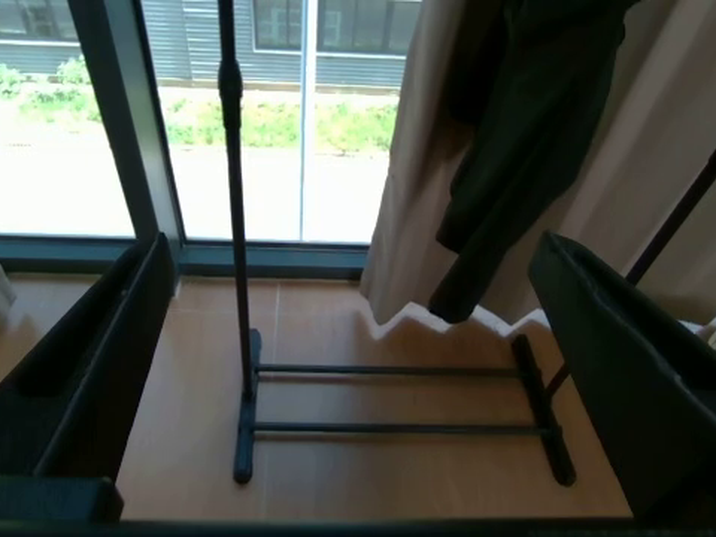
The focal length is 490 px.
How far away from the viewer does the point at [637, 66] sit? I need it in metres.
Its depth is about 0.912 m.

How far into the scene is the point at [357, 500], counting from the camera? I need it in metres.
1.112 m from the camera.

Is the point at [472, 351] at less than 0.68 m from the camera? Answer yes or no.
No.

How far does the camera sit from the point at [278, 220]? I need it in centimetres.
That's 149.7 cm.

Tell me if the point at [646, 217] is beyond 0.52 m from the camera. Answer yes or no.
Yes.

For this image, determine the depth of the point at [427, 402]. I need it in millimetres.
1327 mm, roughly.

